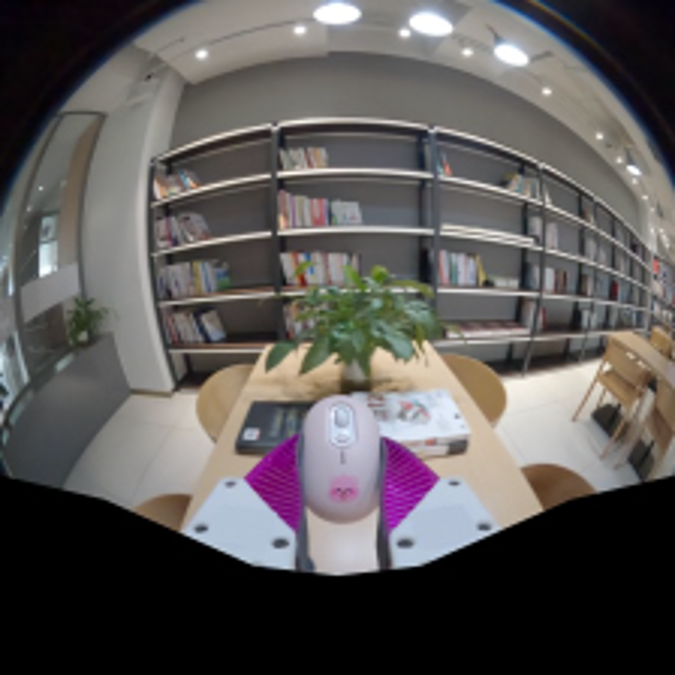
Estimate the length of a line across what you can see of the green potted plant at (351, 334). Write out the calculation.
Physical size ≈ 22.8 cm
Edge pixels: (322, 287), (370, 364)
Size in the image = √((370 − 322)² + (364 − 287)²) = 91 px
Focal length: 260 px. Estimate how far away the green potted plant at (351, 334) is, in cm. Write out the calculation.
Distance from the camera = focal length × physical size / size in the image = 260 × 22.8 / 91 = 65.1 cm
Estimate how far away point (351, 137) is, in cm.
165.6
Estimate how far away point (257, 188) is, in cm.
179.2
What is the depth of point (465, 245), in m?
1.96
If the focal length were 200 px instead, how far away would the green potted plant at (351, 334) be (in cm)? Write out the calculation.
Distance from the camera = focal length × physical size / size in the image = 200 × 22.8 / 91 = 50.1 cm
